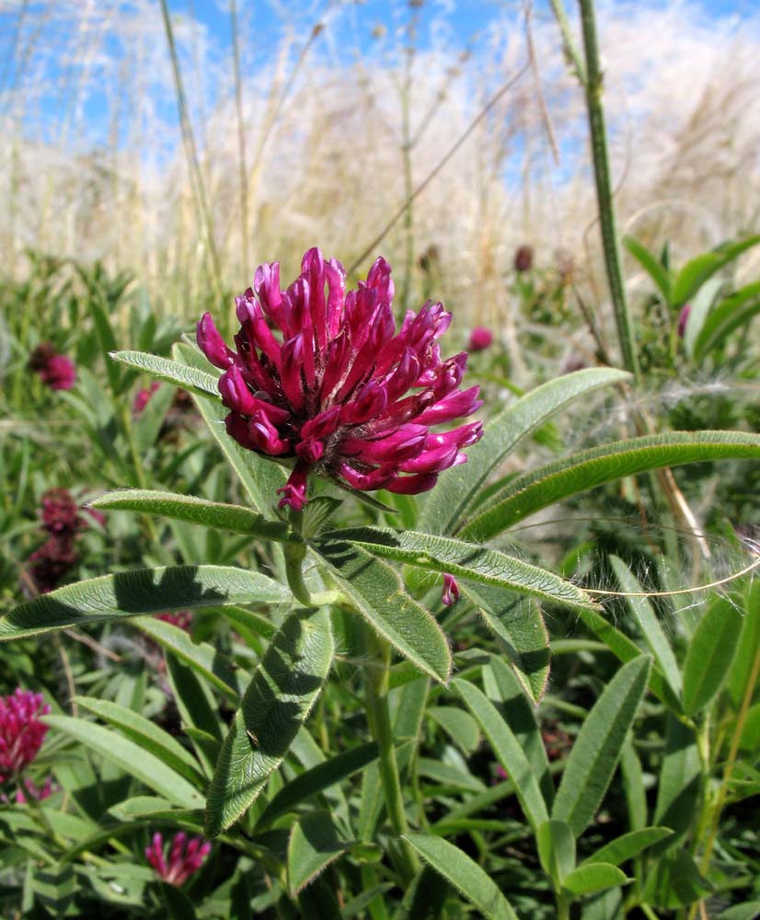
Taking depth into account, the green leaf seen at (465, 563) and the hairy green stem seen at (386, 747) are 4.3 centimetres apart.
Of the pair the green leaf seen at (465, 563) and the hairy green stem seen at (386, 747), the one farther out is the hairy green stem.
The distance between the lens and the flower floret seen at (341, 381) is 17.4 centimetres.
The z-distance from the camera to the spot at pixel (247, 412) is 16.4 centimetres.
